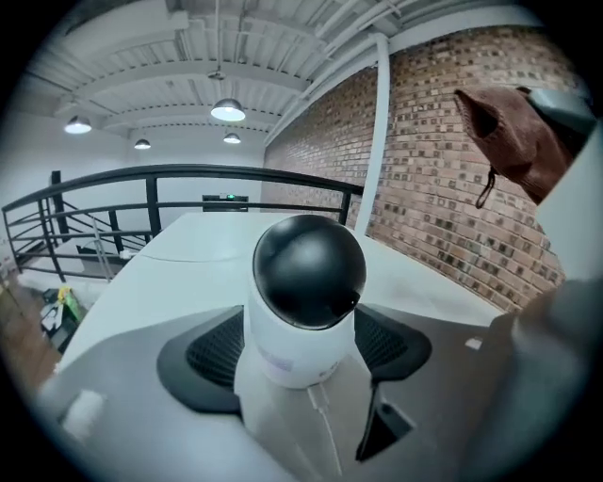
When the point at x=431, y=233 and the point at x=295, y=156 are compared by distance to the camera, the closer is the point at x=431, y=233.
The z-distance from the camera to the point at x=304, y=112 is 2.11 metres.
From the viewpoint of this photo, the point at x=309, y=152 is 2.06 metres away.
The point at x=341, y=133 appears at a camera distance of 1.38 metres.
The depth of the point at x=260, y=117 is 3.29 metres.
